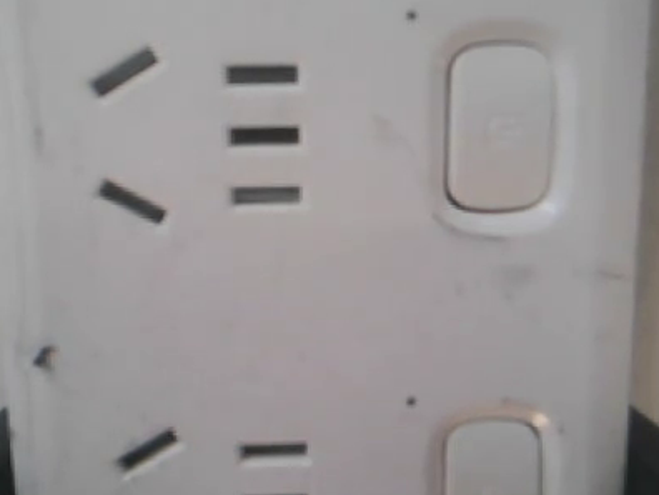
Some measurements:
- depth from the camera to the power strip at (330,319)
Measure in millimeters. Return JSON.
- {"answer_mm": 79}
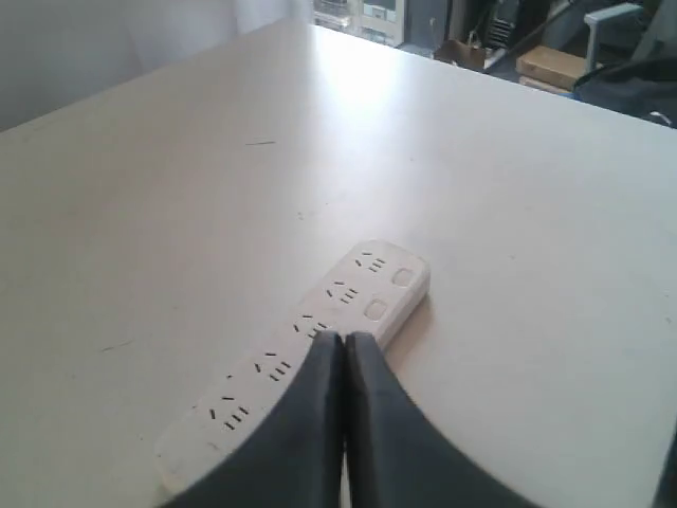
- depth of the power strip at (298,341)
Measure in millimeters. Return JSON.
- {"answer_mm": 341}
